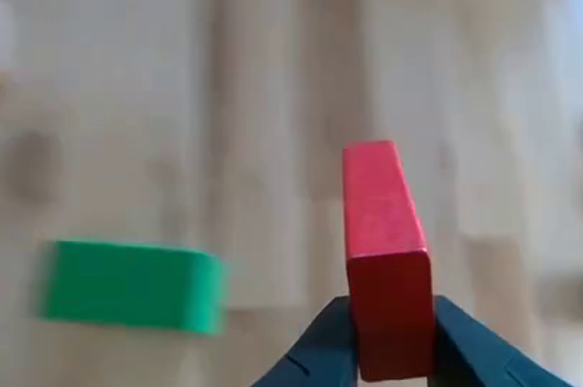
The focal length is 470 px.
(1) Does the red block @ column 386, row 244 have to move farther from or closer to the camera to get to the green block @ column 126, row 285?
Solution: Farther
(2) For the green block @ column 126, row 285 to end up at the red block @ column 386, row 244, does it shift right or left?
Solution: Right
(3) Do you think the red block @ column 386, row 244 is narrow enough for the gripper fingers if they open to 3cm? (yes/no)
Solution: Yes
